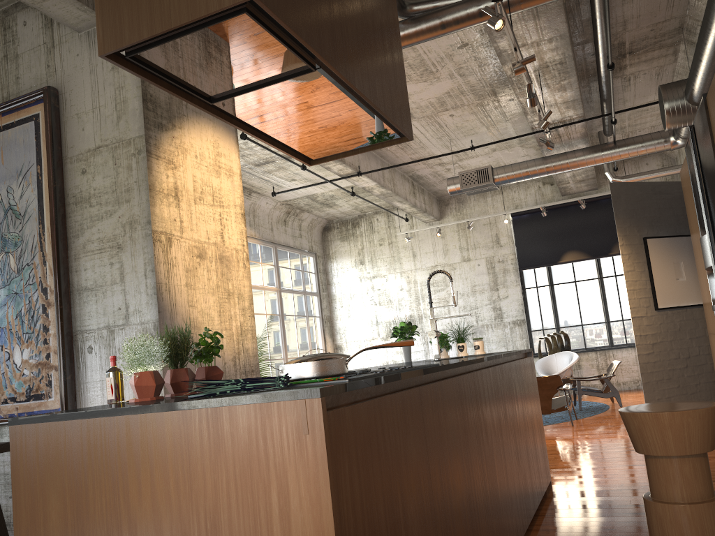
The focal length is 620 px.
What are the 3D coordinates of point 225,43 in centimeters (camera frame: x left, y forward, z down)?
(48, 227, -90)

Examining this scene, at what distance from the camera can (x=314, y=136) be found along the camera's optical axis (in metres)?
3.28

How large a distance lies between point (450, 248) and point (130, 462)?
14264 millimetres

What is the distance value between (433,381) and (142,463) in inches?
55.3

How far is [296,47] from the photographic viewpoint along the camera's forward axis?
92.6 inches

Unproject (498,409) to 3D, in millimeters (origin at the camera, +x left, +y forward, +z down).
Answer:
(-896, 3920, 769)

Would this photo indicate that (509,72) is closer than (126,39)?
No

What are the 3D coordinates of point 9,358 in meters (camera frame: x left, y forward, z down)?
(3.30, 5.87, 0.67)

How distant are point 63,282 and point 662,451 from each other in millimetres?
5032

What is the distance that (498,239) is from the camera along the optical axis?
50.3 feet

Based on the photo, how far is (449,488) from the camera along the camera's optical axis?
2696 mm

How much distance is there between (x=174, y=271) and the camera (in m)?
5.57

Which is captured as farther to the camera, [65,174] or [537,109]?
[537,109]

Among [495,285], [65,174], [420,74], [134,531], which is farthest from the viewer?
[495,285]

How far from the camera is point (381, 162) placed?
40.3 feet

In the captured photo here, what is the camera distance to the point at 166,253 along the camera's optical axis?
18.0ft

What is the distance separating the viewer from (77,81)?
5838 mm

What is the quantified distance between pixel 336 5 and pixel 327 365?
154 centimetres

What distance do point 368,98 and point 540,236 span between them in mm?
12843

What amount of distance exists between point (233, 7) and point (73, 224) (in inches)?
170

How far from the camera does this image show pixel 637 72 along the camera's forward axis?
379 inches

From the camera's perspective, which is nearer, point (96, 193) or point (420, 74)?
point (96, 193)

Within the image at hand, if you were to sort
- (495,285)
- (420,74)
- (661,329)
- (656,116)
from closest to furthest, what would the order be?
(661,329)
(420,74)
(656,116)
(495,285)
